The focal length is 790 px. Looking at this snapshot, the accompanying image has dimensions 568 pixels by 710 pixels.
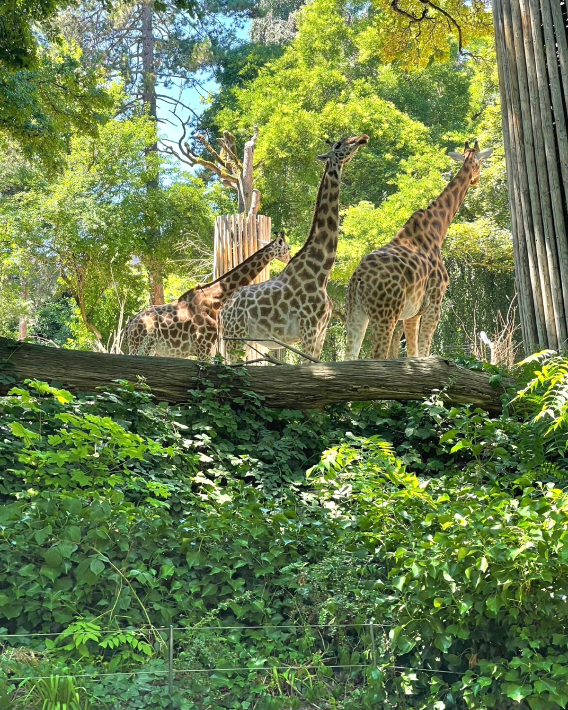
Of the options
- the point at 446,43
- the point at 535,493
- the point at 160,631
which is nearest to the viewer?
the point at 160,631

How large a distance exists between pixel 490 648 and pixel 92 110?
10.5 meters

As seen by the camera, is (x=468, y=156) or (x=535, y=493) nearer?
(x=535, y=493)

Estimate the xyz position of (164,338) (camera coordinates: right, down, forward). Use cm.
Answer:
(-129, -18, 858)

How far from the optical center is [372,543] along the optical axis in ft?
13.8

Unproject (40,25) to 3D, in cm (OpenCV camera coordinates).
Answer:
(-310, -421, 1013)

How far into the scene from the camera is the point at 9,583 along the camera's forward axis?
378 cm

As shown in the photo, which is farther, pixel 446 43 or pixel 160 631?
pixel 446 43

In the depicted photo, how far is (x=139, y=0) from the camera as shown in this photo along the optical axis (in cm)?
2248

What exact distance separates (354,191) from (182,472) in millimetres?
18986

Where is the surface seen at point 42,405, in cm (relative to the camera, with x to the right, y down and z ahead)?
(-166, 35, 548)

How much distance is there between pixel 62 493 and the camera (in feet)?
13.6

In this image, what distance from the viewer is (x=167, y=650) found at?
11.8 feet

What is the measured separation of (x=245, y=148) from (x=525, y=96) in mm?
7438

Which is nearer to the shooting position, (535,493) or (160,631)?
(160,631)

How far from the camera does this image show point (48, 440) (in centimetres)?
483

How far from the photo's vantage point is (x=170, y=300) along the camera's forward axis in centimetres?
2709

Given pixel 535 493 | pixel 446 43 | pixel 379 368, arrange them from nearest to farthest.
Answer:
pixel 535 493
pixel 379 368
pixel 446 43

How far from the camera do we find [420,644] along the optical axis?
3.64 meters

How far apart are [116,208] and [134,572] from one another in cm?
1910

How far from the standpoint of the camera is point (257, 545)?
4309 millimetres

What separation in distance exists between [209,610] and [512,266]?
1401 cm

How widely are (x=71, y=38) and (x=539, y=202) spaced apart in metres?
24.0
